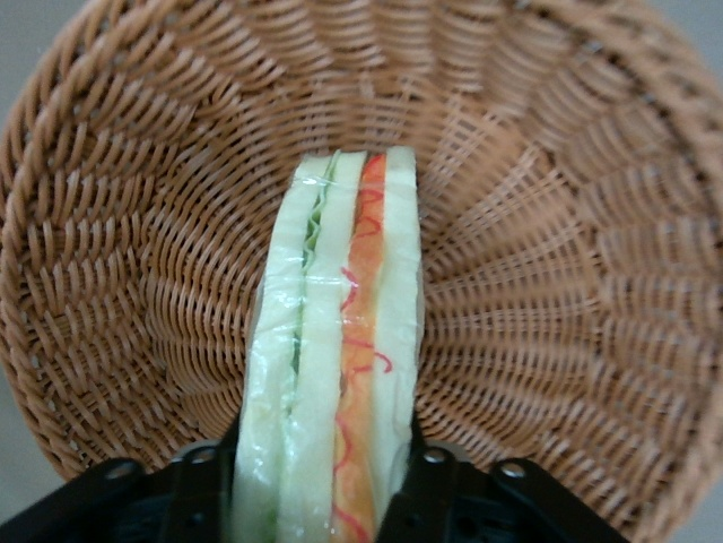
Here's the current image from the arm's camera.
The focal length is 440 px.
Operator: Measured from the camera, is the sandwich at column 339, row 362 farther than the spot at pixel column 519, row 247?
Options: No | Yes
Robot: No
